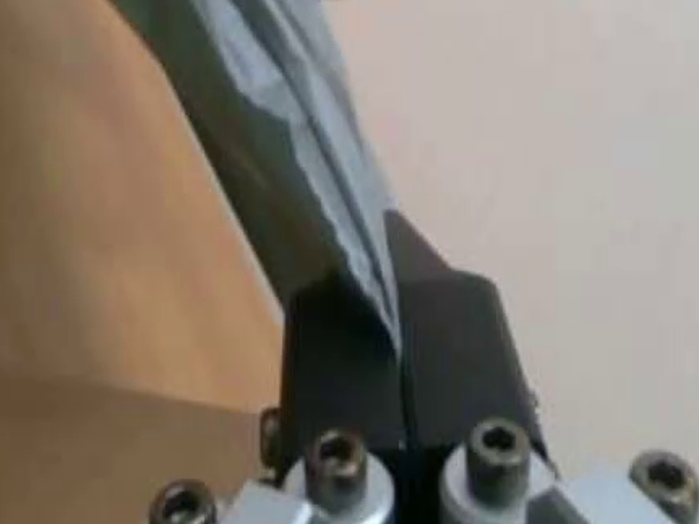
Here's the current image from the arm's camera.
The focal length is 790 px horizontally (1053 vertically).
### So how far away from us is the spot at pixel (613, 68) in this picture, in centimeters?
44.1 centimeters

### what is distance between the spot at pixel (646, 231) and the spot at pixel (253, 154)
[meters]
0.358 meters

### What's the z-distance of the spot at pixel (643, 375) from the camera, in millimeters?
418 millimeters

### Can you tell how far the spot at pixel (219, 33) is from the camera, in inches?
4.2 inches

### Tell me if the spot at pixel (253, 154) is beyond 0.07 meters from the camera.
yep

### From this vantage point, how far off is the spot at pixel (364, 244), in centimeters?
11.5 centimeters

